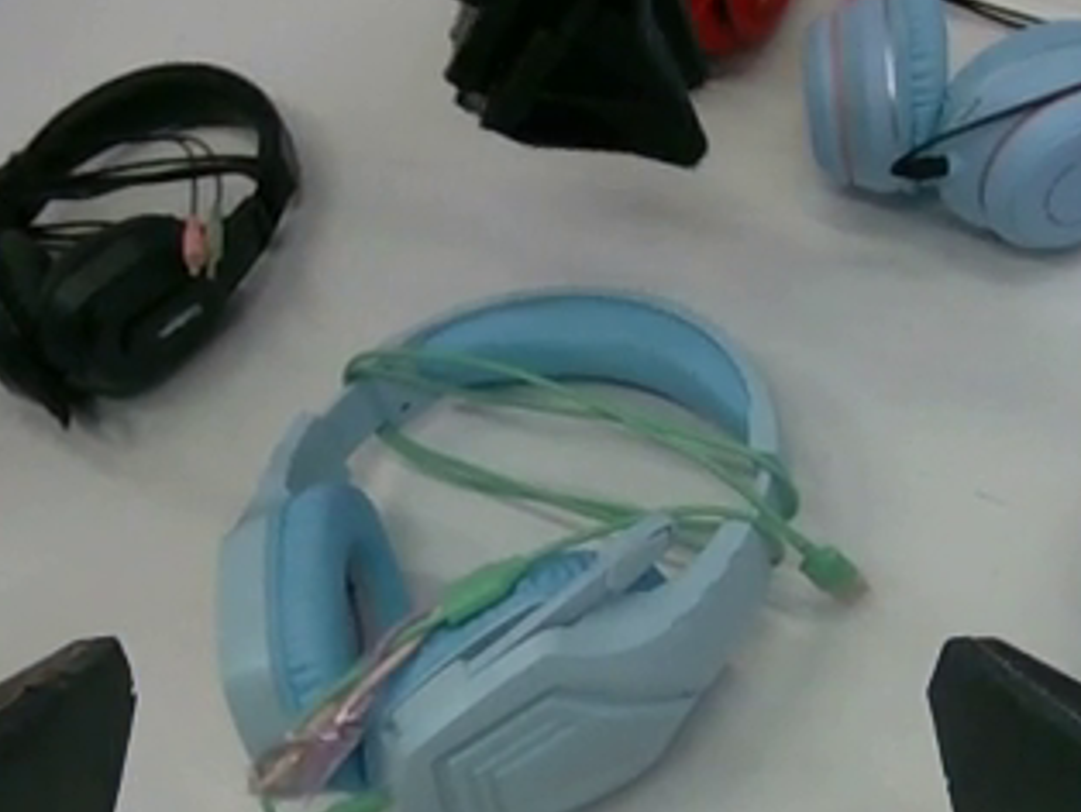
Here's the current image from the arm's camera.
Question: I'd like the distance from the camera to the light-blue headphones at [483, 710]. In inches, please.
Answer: Approximately 16.1 in.

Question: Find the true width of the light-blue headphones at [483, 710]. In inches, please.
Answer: Approximately 7.9 in.

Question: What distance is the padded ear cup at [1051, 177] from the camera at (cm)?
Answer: Approximately 47.7 cm.

